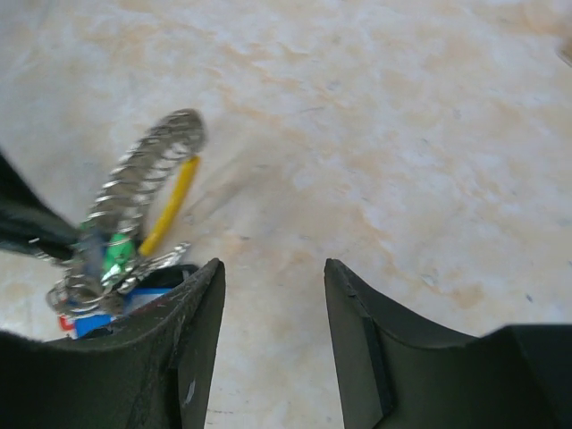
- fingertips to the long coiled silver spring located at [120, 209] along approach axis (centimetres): 3
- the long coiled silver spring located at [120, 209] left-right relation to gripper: left
